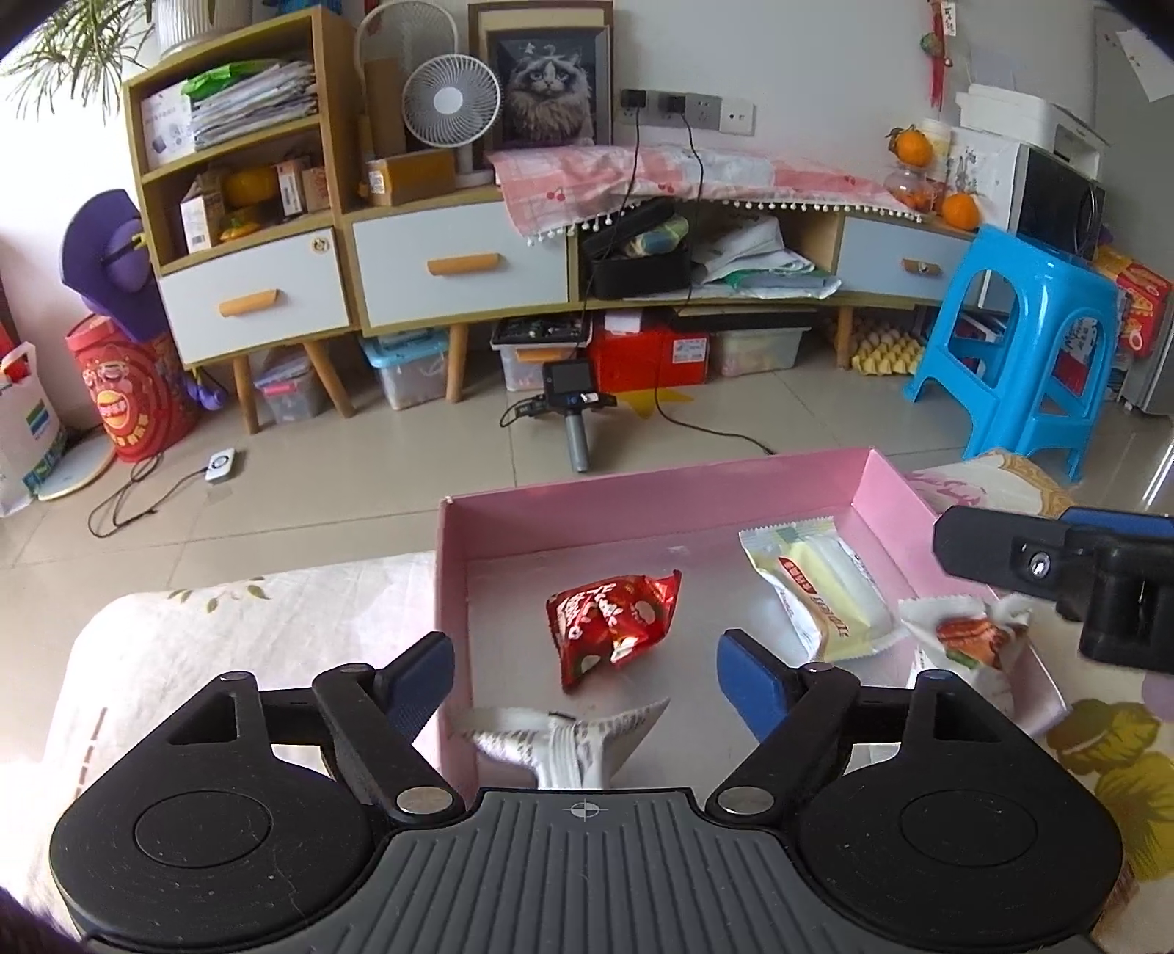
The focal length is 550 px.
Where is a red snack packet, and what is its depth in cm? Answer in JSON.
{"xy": [611, 624], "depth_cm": 21.9}
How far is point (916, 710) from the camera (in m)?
0.07
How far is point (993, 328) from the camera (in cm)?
107.5
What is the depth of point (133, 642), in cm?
24.1
